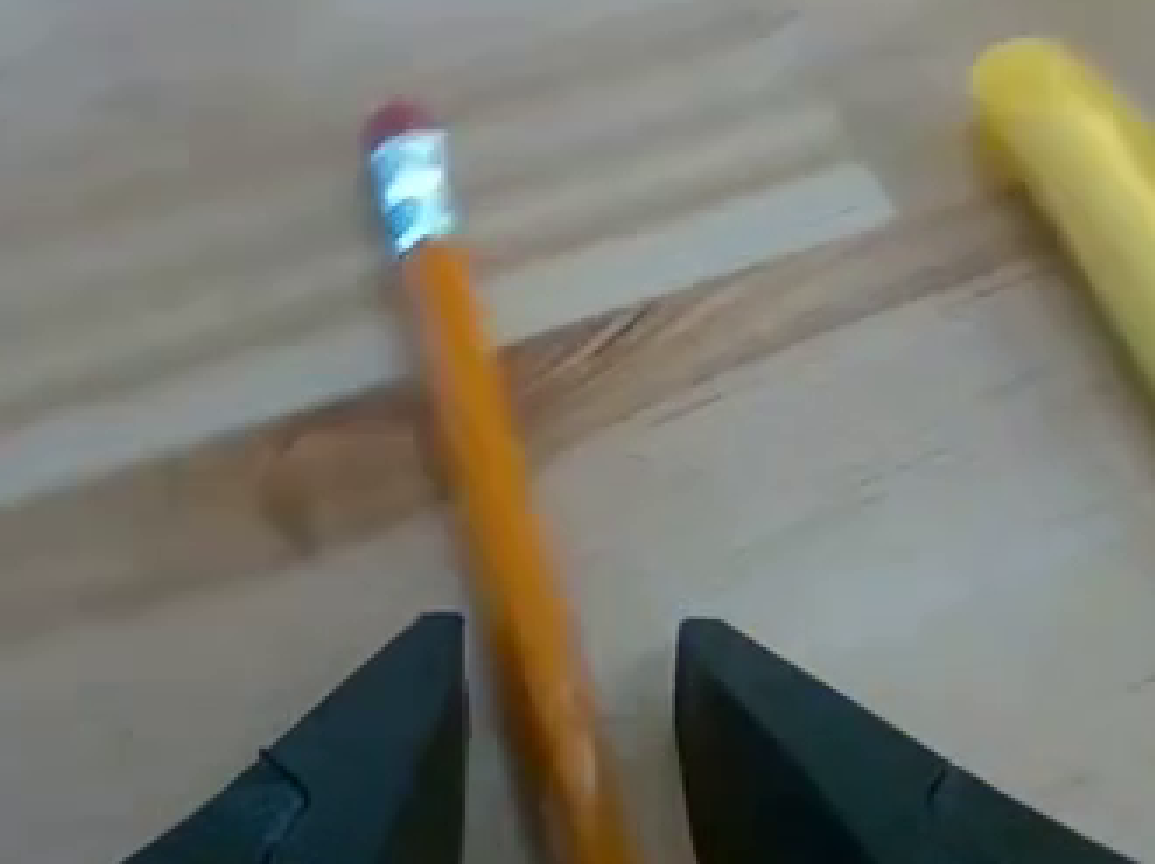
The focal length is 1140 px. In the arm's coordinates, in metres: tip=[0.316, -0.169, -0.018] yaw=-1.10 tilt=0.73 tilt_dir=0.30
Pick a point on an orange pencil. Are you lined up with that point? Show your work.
Orange pencil: pixel (463, 369)
Going straight down, the gripper lands at: (581, 680)
Error right in the picture ≈ -0.015 m
Error up in the picture ≈ 0.024 m
Picture right, in the arm's axes = (cos(yaw), sin(yaw)) = (cos(-1.10), sin(-1.10)) = (0.454, -0.891)
Picture up, in the arm's axes = (-sin(yaw), cos(yaw)) = (0.891, 0.454)
Move = error right × picture right + error up × picture up = -0.015 × (0.454, -0.891) + 0.024 × (0.891, 0.454) = (0.015, 0.024) m
Goal = tip + move = (0.316, -0.169) + (0.015, 0.024) = (0.331, -0.145) m
Distance to move = √(0.015² + 0.024²) = 0.028 m
Lined up (within 0.02 m)? 0.028 ≥ 0.02, so no
